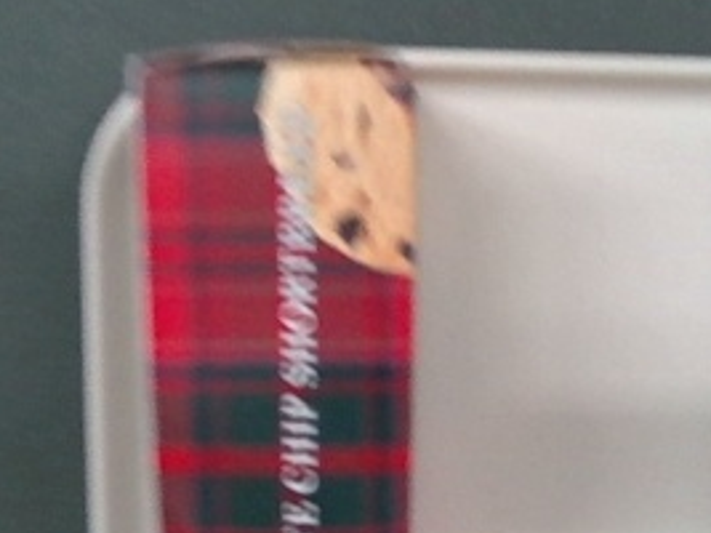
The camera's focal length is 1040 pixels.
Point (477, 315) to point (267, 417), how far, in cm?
7.2
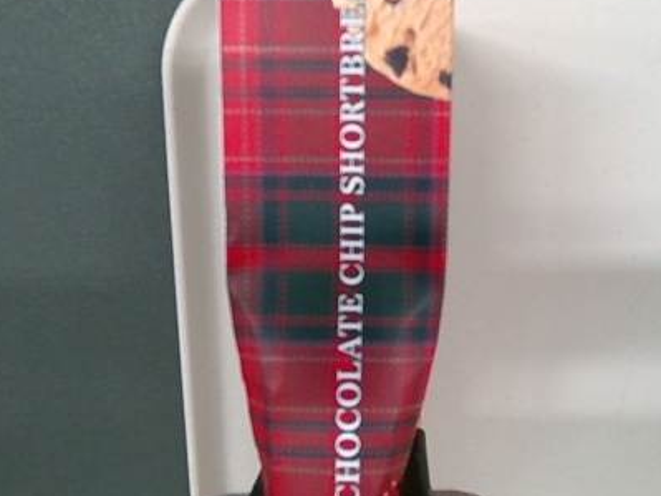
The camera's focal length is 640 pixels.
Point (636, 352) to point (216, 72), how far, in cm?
16.5
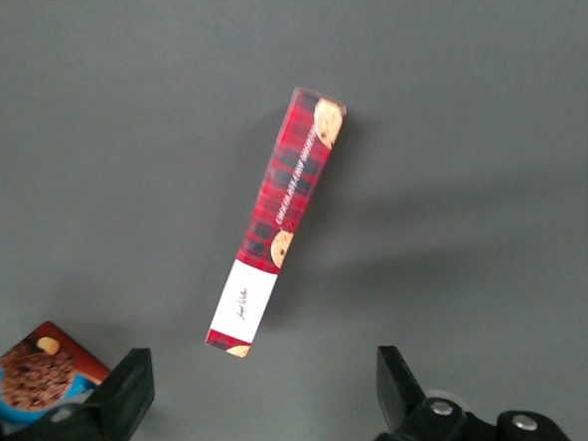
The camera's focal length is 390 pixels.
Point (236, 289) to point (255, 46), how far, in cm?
22.5
